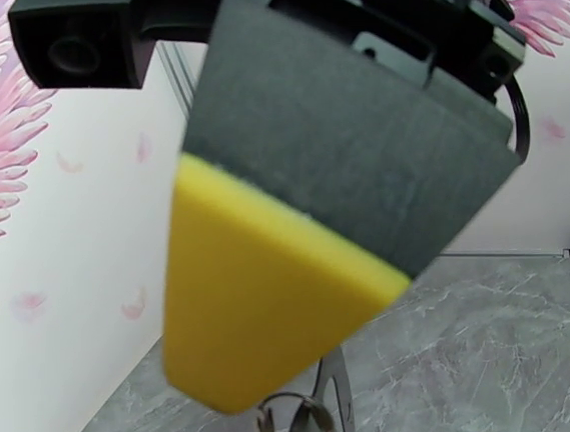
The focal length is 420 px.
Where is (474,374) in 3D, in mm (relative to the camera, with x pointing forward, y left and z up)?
(417, -216, -176)

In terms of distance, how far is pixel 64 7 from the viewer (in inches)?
3.50

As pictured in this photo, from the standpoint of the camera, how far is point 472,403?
383mm

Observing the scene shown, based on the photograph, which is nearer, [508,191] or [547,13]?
[547,13]

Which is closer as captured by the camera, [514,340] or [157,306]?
[514,340]

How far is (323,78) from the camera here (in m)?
0.063

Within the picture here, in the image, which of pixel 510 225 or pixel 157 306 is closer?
pixel 510 225

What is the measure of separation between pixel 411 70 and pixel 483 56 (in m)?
0.018

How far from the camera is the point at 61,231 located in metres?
0.596

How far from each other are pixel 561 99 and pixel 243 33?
597 mm

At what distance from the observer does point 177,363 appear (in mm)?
61

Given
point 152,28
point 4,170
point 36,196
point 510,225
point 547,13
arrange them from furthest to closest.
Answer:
point 510,225
point 36,196
point 4,170
point 547,13
point 152,28

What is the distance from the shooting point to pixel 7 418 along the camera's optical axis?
1.505 feet

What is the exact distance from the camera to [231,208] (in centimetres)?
5.5

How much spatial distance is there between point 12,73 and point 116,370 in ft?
1.738

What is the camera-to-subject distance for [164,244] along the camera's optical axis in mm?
766

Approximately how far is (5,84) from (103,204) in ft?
0.910

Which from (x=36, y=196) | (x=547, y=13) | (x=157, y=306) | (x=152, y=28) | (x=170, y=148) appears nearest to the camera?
(x=152, y=28)

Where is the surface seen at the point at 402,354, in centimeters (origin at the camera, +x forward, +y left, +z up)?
(48.9, -14.6, -17.0)

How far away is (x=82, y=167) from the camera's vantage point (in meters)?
0.638

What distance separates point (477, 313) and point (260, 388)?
1.695ft

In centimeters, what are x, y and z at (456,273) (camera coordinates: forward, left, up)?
(58.7, -25.6, -8.2)

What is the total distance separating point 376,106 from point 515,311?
1.690ft
